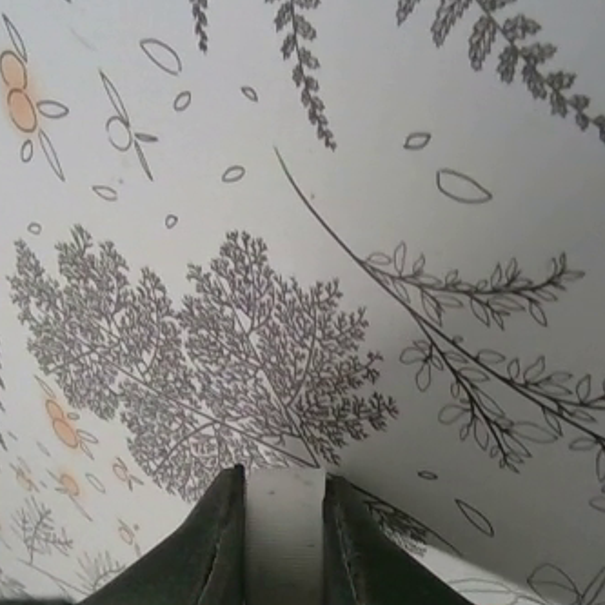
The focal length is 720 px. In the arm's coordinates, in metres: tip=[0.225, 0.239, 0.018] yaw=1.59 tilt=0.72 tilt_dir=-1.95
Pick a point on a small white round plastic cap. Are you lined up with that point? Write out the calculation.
Small white round plastic cap: at (287, 540)
Where the gripper would land if it went straight down: (306, 473)
Gap right in the image: about 0.012 m, after correcting for the viewing angle (in raw pixels, the point is left of the landing spot)
Gap up in the image: about 0.005 m, after correcting for the viewing angle (in raw pixels, the point is below the landing spot)
Image right, in the arm's axes = (cos(yaw), sin(yaw)) = (cos(1.59), sin(1.59)) = (-0.019, 1.000)
Image up, in the arm's axes = (-sin(yaw), cos(yaw)) = (-1.000, -0.019)
Move = gap right * image right + gap up * image up = 0.012 * (-0.019, 1.000) + 0.005 * (-1.000, -0.019) = (-0.005, 0.012) m
Goal = tip + move = (0.225, 0.239) + (-0.005, 0.012) = (0.220, 0.251) m
Length of the move = sqrt((-0.005)^2 + 0.012^2) = 0.013 m
Lined up (within 0.02 m)? 0.013 < 0.02, so yes
